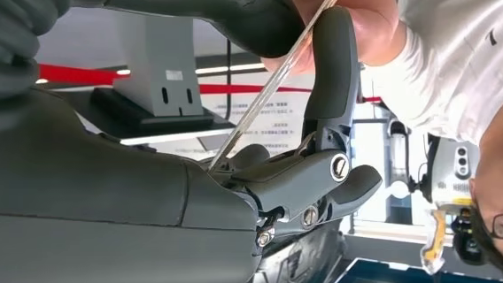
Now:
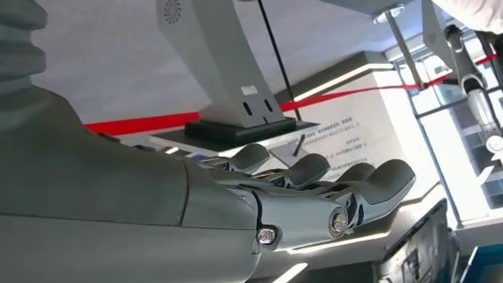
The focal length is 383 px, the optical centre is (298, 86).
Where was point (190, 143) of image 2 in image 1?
[90, 118]
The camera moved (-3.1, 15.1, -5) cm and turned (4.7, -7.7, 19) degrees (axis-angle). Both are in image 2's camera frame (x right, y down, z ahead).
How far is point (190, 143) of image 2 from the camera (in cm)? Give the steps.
In image 1: (90, 118)
Lens distortion: small
Without the rotation = (90, 118) rotated by (-4.7, 7.7, -19) degrees = (174, 202)
Parallax in y = 202 − 143 = 59 px
Pixels from centre = 202 − 86 = 116 px
Depth = (focal length × move down − pixels from centre × move ahead) ÷ parallax = (383 × 15.1 − 116 × (-5)) ÷ 59 = (5783.3 − (-580)) ÷ 59 = 6363.3 ÷ 59 = 107.9 cm
